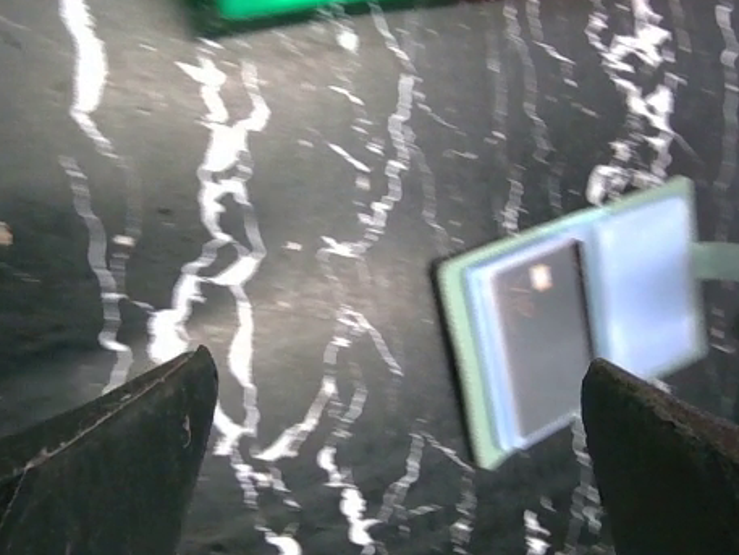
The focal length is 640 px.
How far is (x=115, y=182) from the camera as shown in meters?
0.22

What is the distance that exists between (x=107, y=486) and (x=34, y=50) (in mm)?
161

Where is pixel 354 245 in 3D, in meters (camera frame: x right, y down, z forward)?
(-0.006, -0.013, 0.260)

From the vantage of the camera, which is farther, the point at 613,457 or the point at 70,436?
the point at 613,457

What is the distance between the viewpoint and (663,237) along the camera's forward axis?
1.057 ft

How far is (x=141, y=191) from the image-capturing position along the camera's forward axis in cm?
22.3

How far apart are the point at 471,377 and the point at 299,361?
0.08 m

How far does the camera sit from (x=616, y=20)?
0.979 feet

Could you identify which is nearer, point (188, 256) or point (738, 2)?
point (188, 256)

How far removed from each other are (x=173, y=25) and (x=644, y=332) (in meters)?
0.27

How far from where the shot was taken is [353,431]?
10.73 inches

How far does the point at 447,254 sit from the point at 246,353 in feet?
0.32

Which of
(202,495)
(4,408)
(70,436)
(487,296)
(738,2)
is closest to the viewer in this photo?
(70,436)

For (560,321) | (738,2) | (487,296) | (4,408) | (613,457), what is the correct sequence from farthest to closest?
(738,2), (560,321), (487,296), (4,408), (613,457)

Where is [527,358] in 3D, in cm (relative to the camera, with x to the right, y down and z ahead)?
(7.4, 3.8, 29.3)

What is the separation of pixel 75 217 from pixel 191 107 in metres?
0.05

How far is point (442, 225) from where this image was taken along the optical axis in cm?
27.5

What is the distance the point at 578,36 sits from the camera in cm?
29.0

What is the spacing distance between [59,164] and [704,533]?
207mm

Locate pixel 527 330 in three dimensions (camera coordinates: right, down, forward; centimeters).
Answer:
(7.4, 2.5, 29.0)

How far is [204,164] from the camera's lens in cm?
23.0

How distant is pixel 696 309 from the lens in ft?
1.13
